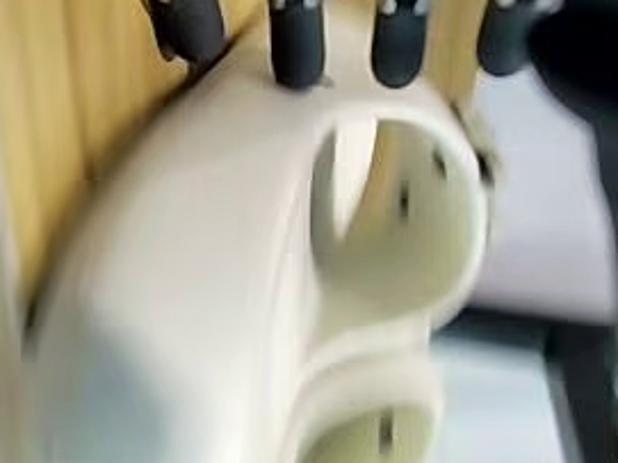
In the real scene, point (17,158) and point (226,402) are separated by 5.3 centimetres, point to point.
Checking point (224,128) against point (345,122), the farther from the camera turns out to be point (345,122).
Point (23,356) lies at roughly 13.9 centimetres from the camera.
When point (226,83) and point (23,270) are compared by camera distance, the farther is point (226,83).
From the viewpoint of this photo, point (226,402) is 12.5 centimetres away.
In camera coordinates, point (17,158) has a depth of 12.2 centimetres.
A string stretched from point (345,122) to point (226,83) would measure 3.7 centimetres.
